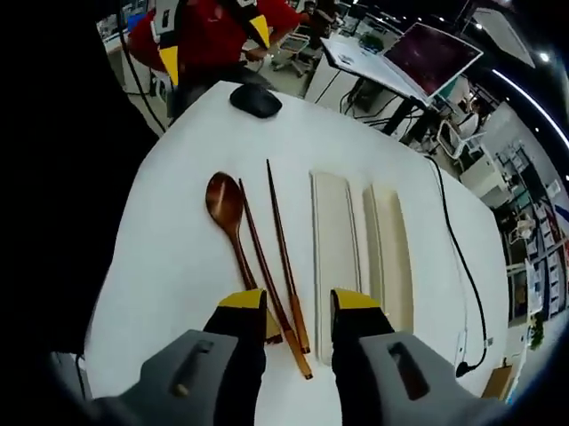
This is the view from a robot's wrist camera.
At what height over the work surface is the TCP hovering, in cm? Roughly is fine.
5 centimeters
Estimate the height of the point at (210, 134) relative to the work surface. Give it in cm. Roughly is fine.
0 centimeters
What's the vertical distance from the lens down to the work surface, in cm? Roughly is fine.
18 centimeters
